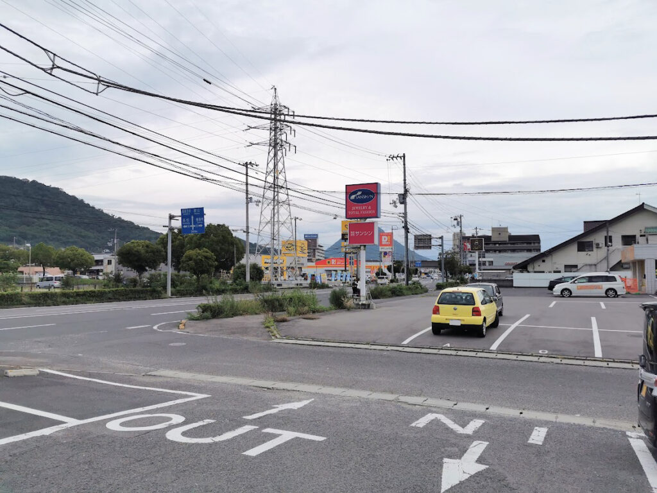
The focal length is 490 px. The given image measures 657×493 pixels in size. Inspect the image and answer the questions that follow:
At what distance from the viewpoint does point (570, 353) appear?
42.3 feet

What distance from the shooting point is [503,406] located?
25.4 ft

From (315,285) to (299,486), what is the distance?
5591 cm

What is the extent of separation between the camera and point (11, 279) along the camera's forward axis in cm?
4200

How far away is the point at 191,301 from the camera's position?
121ft

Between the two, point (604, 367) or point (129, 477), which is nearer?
point (129, 477)

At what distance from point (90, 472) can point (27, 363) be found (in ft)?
27.8

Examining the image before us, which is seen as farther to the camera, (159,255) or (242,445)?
(159,255)

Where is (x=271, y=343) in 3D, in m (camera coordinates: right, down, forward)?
(-1.80, 3.03, 15.43)

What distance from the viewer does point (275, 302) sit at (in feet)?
78.7

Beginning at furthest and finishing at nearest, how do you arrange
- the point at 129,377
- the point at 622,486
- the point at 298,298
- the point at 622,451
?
the point at 298,298
the point at 129,377
the point at 622,451
the point at 622,486

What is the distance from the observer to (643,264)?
4659 centimetres

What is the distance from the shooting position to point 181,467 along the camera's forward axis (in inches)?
198

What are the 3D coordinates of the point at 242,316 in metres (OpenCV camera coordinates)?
(-3.97, 3.23, 22.67)

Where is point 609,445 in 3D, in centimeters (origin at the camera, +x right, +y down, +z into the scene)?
(334, 236, 586)

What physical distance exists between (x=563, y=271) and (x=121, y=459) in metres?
63.5

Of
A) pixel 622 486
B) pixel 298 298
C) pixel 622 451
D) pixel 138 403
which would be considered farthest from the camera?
pixel 298 298

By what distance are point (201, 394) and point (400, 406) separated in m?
3.43

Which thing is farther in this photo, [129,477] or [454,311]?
[454,311]

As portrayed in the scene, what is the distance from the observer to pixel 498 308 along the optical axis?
20.4 meters

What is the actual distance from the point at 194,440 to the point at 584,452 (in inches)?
178

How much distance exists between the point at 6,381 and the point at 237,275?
48.6 m

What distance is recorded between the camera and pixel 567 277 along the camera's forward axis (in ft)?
162
